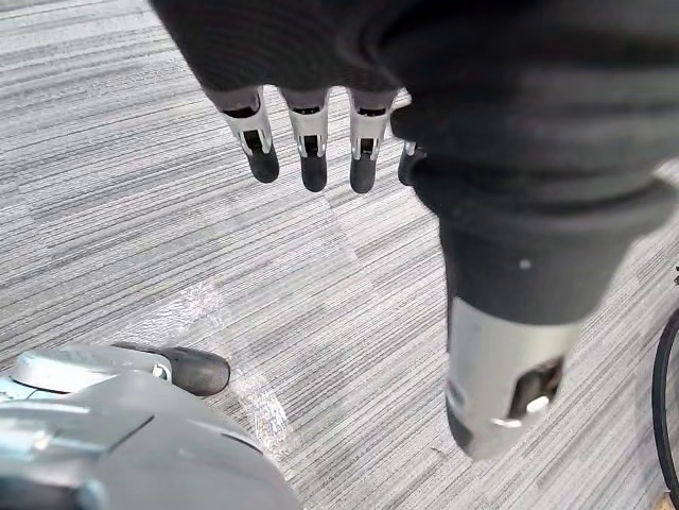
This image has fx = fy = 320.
- What's the camera depth reading for point column 404, row 80?
A. 0.007 m
B. 0.030 m
C. 0.062 m
D. 0.015 m
- C
- What's the camera depth reading for point column 567, row 376?
A. 0.380 m
B. 0.269 m
C. 0.755 m
D. 0.535 m
- C
- What's the camera depth reading for point column 6, row 254?
A. 0.896 m
B. 0.464 m
- B
- What's the camera depth reading for point column 431, row 169?
A. 0.122 m
B. 0.070 m
- B
